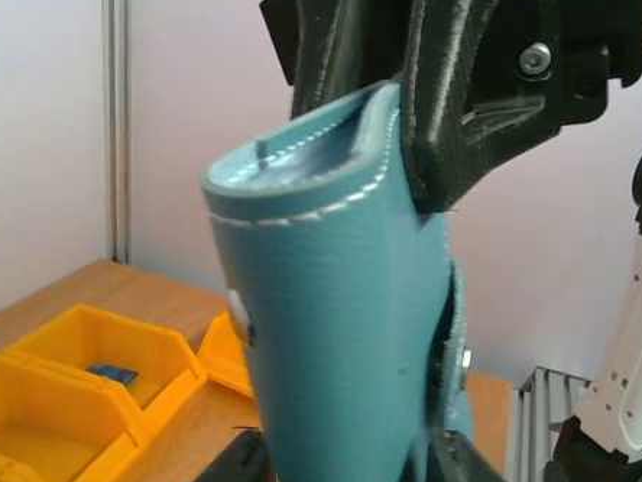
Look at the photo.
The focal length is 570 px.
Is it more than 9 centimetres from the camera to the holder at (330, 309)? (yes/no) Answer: No
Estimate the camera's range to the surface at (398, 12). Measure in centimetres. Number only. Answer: 11.0
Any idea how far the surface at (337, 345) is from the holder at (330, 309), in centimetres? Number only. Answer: 0.5
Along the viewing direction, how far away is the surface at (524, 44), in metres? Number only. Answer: 0.130
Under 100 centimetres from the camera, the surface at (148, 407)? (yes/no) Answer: Yes
